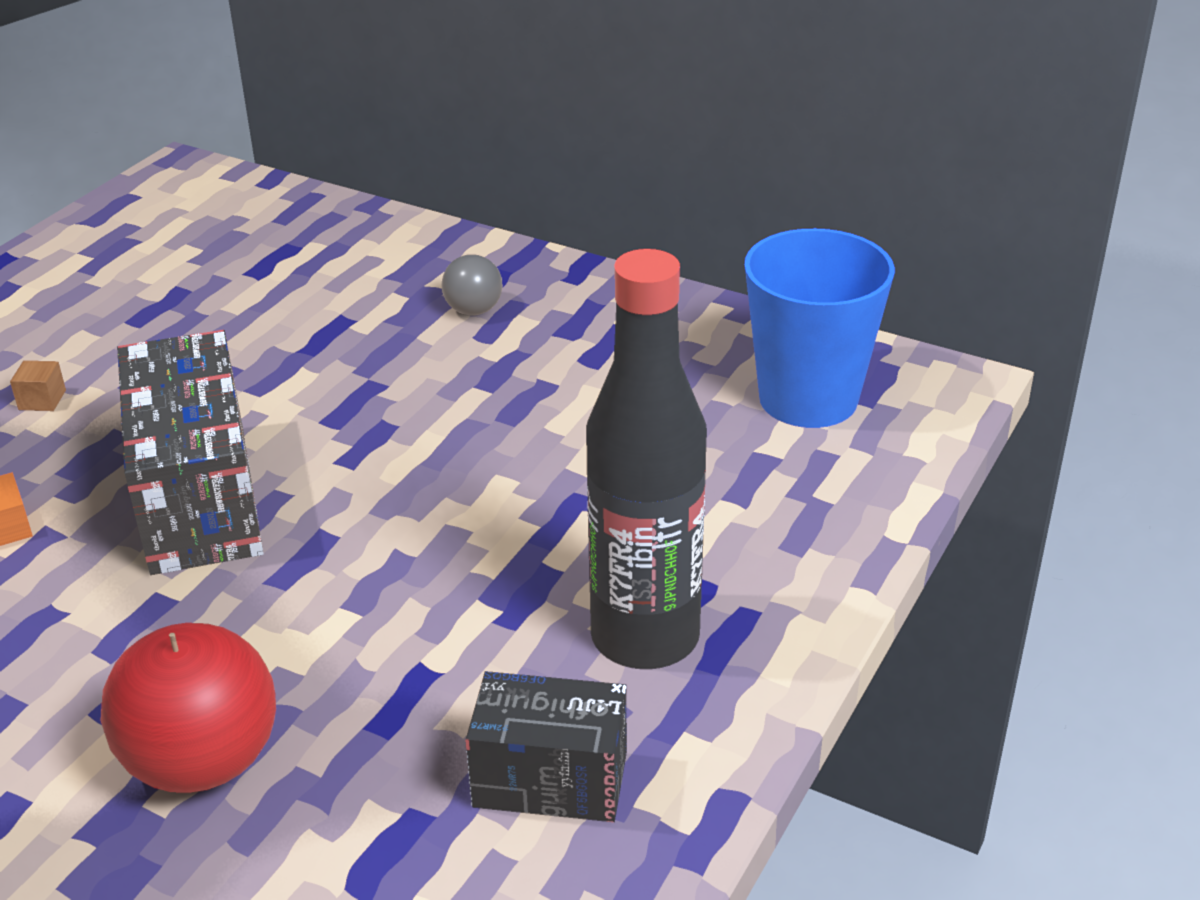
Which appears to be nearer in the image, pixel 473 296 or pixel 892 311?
pixel 473 296

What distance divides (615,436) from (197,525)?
0.905ft

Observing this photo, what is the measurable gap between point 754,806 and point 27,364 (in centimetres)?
57.4

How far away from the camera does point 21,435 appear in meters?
1.02

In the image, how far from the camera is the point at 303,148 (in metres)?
1.43

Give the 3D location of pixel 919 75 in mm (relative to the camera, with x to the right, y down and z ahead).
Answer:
(222, -260, 1103)

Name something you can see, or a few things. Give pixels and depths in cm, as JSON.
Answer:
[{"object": "cube", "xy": [38, 385], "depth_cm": 102.8}, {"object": "cup", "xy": [815, 337], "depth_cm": 96.1}]

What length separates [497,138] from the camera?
131.8cm

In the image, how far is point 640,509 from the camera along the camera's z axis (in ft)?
2.56

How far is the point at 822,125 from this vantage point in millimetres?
1162

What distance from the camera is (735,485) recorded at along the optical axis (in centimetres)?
96.9

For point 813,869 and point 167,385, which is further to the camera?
point 813,869

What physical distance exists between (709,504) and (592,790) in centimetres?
25.1

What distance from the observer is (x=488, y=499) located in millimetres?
962

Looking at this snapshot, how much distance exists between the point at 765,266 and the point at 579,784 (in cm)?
39.6

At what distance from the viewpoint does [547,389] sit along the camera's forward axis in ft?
3.46

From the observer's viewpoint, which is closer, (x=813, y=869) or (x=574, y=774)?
(x=574, y=774)

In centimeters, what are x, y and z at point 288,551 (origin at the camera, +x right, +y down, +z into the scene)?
(-18.2, 5.9, 92.6)
